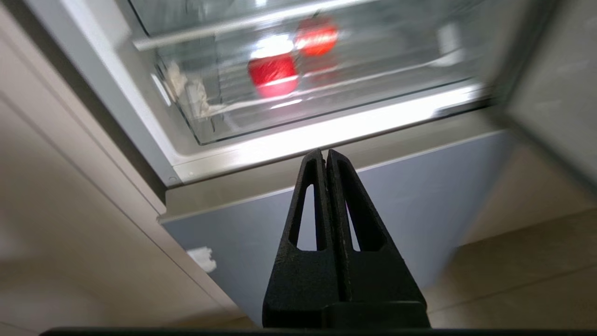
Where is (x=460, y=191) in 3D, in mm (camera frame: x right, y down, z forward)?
(336, 47, 625)

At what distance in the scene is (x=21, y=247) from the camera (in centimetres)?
56.4

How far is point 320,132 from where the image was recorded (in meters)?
0.51

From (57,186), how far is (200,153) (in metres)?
0.24

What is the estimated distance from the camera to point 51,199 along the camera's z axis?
19.57 inches

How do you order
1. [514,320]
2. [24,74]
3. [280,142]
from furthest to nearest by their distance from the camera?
[514,320]
[280,142]
[24,74]

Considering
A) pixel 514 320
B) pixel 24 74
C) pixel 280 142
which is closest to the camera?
pixel 24 74

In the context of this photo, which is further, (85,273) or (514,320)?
(514,320)

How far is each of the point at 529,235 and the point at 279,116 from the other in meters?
1.26

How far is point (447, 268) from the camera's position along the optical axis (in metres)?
1.15

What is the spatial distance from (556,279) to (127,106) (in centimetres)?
145.4

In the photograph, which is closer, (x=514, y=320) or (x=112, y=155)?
(x=112, y=155)

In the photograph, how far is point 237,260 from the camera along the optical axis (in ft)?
2.00

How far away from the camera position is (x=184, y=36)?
36.4cm

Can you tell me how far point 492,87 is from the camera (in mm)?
506

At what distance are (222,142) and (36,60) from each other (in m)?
0.24

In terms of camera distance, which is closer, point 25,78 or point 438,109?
point 25,78

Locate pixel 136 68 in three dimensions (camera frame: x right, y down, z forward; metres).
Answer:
(-0.198, -0.122, 0.365)

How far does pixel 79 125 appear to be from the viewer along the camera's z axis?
414 mm

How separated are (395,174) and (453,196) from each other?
196 millimetres

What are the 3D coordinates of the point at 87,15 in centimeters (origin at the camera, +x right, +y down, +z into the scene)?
(-21.6, -15.7, 30.5)

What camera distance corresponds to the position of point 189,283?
0.82 m

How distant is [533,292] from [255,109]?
1212 millimetres
